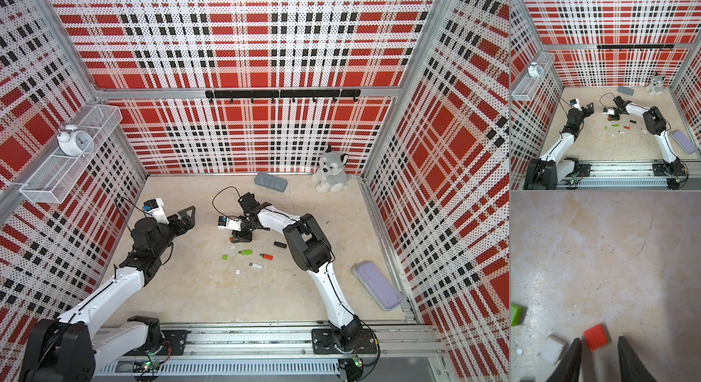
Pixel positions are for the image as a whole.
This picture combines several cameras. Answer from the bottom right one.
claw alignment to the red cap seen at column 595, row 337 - Left: 3 mm, up: 7 mm
